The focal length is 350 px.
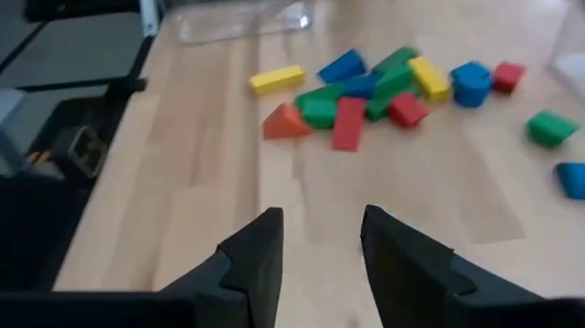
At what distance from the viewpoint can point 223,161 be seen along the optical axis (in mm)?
400

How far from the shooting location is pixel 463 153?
14.76 inches

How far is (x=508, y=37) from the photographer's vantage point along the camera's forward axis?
0.512 metres

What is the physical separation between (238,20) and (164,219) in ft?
1.352

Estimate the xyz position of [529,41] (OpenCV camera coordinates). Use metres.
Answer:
(0.341, -0.177, 0.501)

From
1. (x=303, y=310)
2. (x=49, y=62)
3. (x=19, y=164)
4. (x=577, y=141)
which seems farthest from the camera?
(x=49, y=62)

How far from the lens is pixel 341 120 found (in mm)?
403

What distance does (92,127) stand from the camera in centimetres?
43.1

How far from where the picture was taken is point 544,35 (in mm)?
507

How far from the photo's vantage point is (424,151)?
382 millimetres

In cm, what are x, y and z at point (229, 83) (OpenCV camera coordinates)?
(-8.9, -11.5, 50.0)

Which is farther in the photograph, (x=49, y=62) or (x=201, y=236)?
(x=49, y=62)

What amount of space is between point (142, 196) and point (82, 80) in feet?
6.777

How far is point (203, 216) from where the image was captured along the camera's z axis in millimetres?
353

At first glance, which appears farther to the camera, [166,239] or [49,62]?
[49,62]

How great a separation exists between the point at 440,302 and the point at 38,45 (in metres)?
3.122

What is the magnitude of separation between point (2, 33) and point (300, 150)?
325.9cm

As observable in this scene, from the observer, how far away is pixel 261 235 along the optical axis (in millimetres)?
82

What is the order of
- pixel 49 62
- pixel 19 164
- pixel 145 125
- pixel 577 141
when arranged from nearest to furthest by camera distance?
pixel 577 141, pixel 145 125, pixel 19 164, pixel 49 62

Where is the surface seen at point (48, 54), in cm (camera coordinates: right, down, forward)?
(-163.2, -73.1, 234.1)

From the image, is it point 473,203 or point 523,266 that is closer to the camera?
point 523,266

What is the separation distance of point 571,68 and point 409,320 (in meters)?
0.526

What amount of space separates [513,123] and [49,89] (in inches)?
92.70
